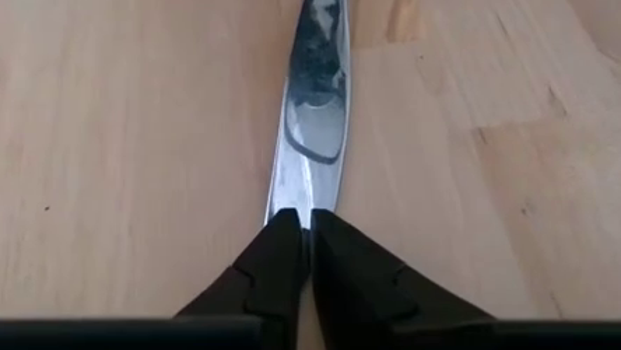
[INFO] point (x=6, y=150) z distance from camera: 12 cm
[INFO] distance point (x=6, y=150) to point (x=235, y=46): 7 cm
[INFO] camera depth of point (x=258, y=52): 14 cm
